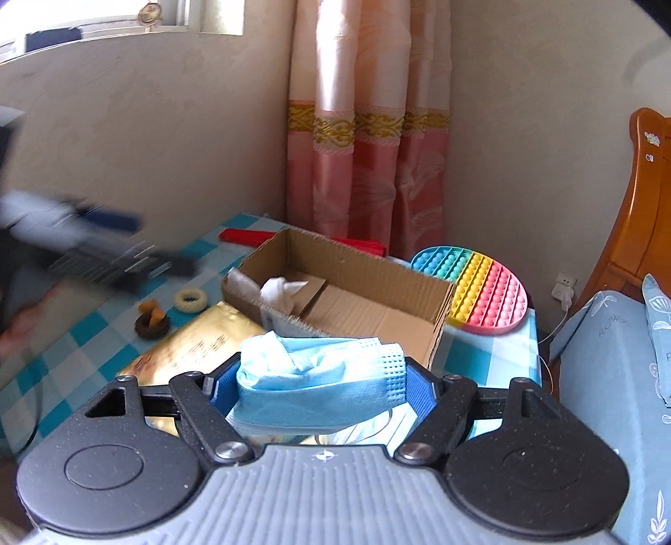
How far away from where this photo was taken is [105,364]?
0.297 meters

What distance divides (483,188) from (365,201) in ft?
1.877

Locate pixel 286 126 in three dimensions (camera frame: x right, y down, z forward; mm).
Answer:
(-83, -354, 620)

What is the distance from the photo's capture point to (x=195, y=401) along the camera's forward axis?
7.7 centimetres

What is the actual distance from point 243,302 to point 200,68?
0.377m

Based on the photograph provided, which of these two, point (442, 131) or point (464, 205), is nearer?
point (442, 131)

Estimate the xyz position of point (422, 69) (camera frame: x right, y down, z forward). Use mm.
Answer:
(235, -521, 584)

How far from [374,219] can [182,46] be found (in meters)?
0.509

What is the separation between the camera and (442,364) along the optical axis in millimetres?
334

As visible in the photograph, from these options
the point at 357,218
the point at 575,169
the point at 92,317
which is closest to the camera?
the point at 92,317

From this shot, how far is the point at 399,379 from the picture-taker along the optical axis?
0.115 m

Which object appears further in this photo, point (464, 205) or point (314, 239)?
point (464, 205)

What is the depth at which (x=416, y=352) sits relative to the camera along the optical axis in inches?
13.37

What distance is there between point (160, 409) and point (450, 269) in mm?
455

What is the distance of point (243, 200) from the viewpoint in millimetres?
598

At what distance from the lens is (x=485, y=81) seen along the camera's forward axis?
73.6cm

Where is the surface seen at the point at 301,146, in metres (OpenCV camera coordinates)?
(-0.048, -0.300, 0.615)

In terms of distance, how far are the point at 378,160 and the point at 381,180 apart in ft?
0.146

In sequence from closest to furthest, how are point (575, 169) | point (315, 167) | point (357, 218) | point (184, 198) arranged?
1. point (184, 198)
2. point (315, 167)
3. point (357, 218)
4. point (575, 169)

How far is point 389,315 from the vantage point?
1.253ft

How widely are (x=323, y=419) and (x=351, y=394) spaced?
0.053ft

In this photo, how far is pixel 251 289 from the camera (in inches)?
12.50

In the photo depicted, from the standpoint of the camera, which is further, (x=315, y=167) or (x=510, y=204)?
(x=510, y=204)
